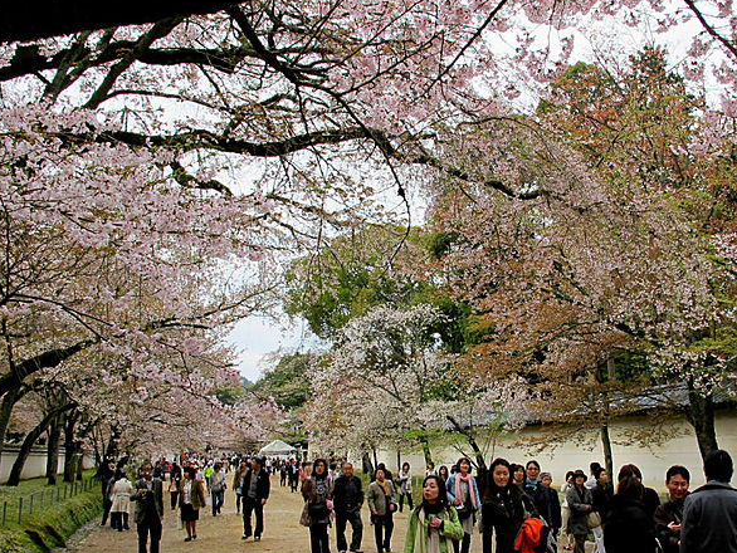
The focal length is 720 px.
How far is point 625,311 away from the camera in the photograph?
13.3 metres

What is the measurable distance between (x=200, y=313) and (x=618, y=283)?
777cm

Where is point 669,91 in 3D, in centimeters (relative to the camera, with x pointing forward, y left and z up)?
(1512, -654, 403)

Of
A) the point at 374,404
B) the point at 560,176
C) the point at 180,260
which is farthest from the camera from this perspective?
the point at 374,404

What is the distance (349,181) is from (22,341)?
8.48 metres

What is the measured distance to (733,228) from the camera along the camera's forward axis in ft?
49.8

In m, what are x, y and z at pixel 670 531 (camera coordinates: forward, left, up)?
(6.12, -2.68, -2.26)

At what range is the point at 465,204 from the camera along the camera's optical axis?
793cm

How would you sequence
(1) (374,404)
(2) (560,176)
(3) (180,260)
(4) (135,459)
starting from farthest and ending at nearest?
(4) (135,459) → (1) (374,404) → (3) (180,260) → (2) (560,176)

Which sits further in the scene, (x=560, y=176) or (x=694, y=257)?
(x=694, y=257)

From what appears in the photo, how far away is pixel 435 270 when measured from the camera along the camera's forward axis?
10939mm

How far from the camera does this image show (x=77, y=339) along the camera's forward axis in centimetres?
1377

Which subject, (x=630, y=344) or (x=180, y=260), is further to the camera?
(x=630, y=344)

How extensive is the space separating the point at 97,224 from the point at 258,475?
11486mm

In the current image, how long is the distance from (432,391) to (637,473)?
808 inches

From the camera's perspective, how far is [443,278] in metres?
17.2

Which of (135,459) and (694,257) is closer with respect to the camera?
(694,257)

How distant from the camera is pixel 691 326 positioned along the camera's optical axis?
13.0 metres

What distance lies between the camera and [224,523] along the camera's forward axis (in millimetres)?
22398

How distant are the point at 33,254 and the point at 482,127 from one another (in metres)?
5.36

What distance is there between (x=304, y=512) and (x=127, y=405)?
34.2ft

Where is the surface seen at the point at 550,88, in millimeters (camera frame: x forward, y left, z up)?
(7728, -1985, 2050)

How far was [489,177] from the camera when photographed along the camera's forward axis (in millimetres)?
7188
